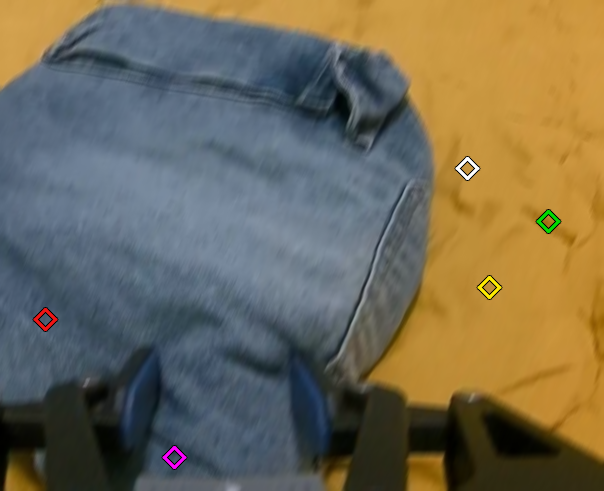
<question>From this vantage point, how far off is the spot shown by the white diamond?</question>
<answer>Roughly 27 cm</answer>
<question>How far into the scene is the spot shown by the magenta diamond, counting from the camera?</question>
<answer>Roughly 12 cm</answer>
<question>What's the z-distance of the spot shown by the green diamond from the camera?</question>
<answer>Roughly 24 cm</answer>
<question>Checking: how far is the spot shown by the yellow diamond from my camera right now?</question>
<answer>Roughly 21 cm</answer>
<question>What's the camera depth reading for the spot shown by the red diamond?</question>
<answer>Roughly 14 cm</answer>
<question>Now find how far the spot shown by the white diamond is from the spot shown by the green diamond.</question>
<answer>Roughly 6 cm</answer>
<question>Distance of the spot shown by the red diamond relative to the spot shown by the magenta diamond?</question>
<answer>Roughly 6 cm</answer>
